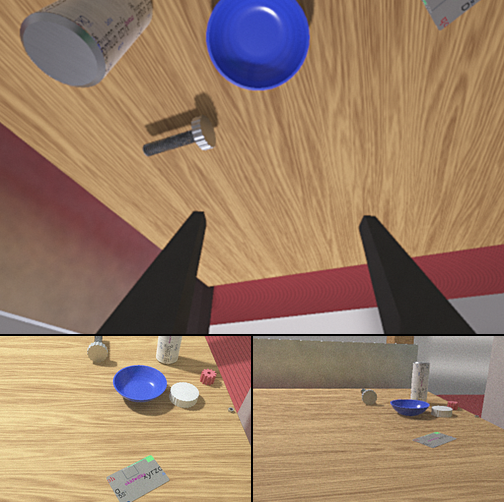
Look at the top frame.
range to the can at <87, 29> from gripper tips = 18.0 cm
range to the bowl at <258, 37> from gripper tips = 24.4 cm
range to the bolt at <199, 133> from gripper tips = 24.9 cm
